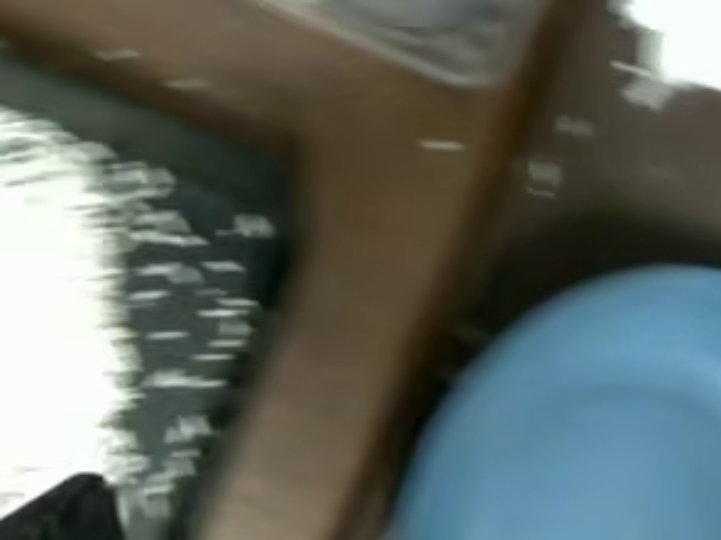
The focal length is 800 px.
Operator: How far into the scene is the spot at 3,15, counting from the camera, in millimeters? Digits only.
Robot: 274
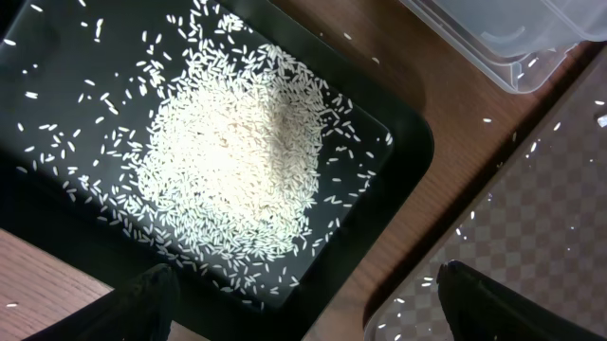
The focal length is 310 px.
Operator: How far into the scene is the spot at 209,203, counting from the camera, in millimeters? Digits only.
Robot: 214
